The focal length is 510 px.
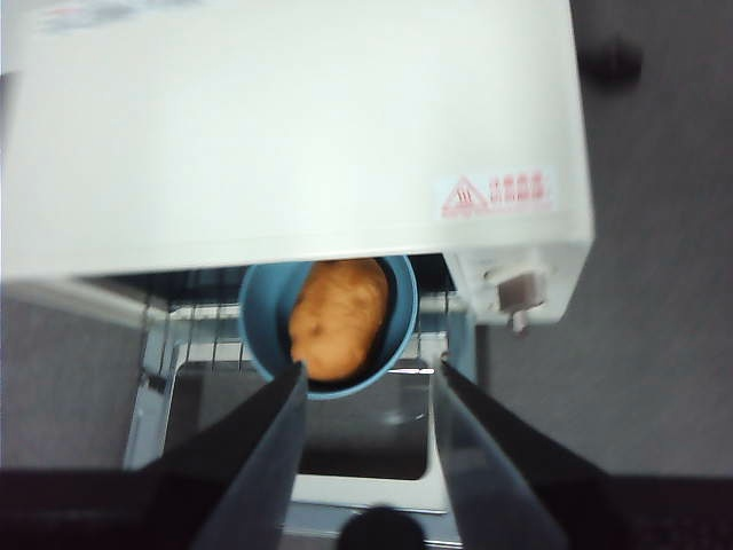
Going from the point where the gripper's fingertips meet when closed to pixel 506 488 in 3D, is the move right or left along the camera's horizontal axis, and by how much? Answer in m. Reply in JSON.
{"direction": "right", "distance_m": 0.021}

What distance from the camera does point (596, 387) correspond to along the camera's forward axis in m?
0.401

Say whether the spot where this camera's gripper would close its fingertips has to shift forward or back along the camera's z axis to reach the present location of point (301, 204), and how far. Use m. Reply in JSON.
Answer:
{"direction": "forward", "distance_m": 0.139}

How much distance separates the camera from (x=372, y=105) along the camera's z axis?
0.278 metres

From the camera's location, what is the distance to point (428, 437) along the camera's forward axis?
1.368 feet

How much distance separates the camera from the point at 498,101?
26.1cm

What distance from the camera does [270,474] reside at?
0.096 m

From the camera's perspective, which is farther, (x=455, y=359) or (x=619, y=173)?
(x=619, y=173)

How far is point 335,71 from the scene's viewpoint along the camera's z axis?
0.951 ft

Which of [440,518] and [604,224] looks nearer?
[440,518]

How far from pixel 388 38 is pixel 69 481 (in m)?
0.280

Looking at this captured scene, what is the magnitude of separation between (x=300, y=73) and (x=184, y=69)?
79 millimetres

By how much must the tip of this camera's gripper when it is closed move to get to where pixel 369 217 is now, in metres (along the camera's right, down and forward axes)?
(-0.003, -0.054, 0.127)

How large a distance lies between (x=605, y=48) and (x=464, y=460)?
1.586ft

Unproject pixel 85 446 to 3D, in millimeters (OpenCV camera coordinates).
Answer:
(-275, 164, 491)

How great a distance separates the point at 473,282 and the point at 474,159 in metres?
0.080

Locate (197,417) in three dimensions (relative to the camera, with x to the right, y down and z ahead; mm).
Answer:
(-161, 131, 470)

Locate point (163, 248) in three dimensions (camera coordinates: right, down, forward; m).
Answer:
(-0.118, -0.014, 0.287)

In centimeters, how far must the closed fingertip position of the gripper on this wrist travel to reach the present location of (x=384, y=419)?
31.4

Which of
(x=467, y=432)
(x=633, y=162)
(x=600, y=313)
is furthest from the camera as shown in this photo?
(x=633, y=162)

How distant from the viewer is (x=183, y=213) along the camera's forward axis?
11.41 inches

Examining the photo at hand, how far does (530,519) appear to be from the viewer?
0.076 metres

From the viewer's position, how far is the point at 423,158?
0.262m

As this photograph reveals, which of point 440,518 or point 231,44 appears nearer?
point 231,44

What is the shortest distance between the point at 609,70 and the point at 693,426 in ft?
1.011

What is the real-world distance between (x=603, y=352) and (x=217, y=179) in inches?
12.36

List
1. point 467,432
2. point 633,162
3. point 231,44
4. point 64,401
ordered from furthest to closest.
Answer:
point 64,401 > point 633,162 > point 231,44 > point 467,432
